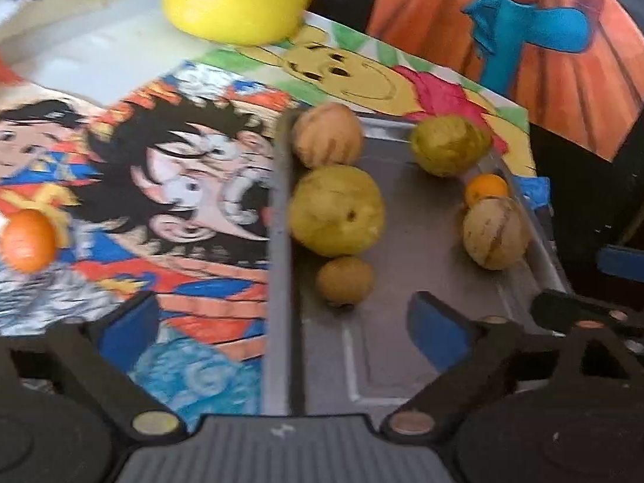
If the striped pepino melon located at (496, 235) stays put and the small brown round fruit located at (346, 280) is nudged so they separate, which way is the small brown round fruit located at (346, 280) nudged, left or right, as the camera sees it?

Left.

Measured horizontally, which is nearer the left border of the photo: the striped pepino melon or the small brown round fruit located at (346, 280)?

The small brown round fruit.

If a hook dragged the yellow bowl located at (225, 7) horizontally until it reached the nearer side edge of the picture, would it move left or right?

Left.

